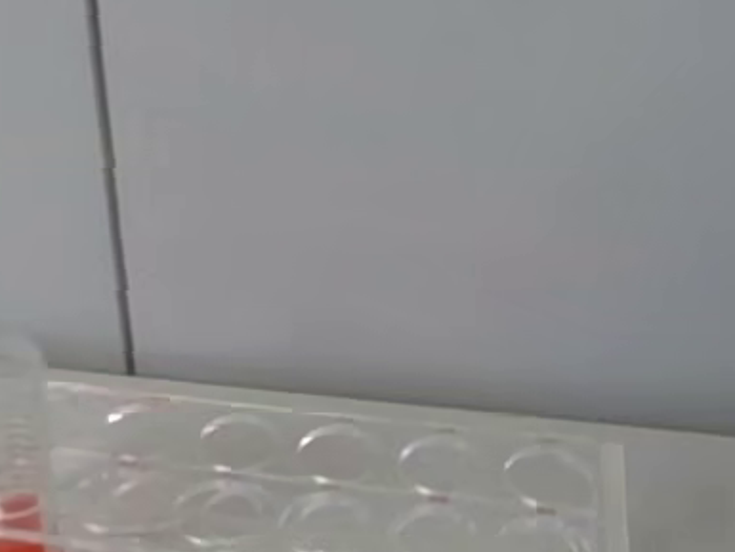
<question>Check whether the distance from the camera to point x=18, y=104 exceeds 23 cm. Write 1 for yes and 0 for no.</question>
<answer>1</answer>
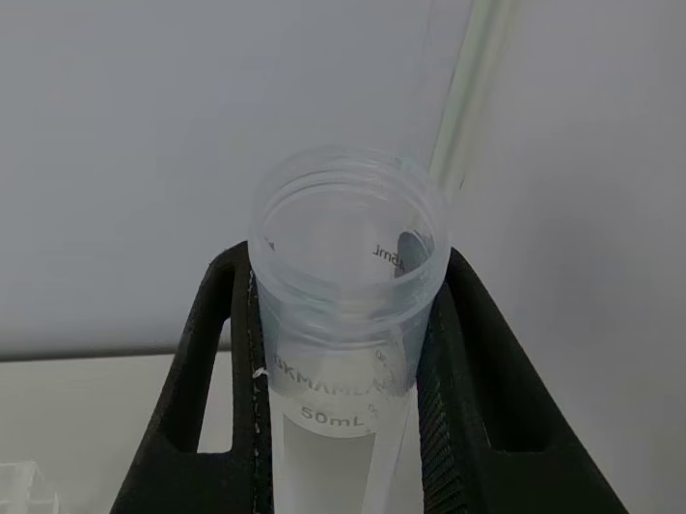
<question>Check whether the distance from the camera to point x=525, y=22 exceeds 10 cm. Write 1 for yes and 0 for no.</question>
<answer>1</answer>
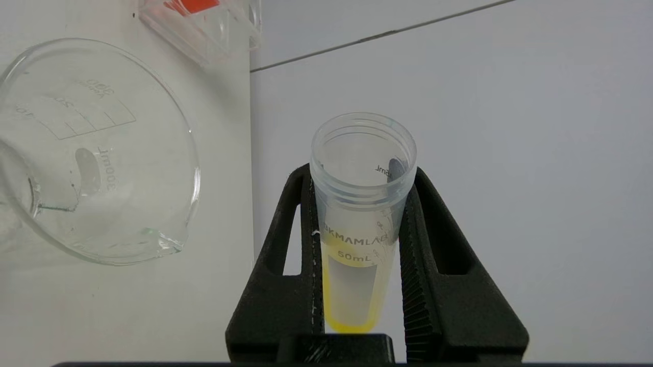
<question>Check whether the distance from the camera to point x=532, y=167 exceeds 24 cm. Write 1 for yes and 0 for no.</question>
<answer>1</answer>
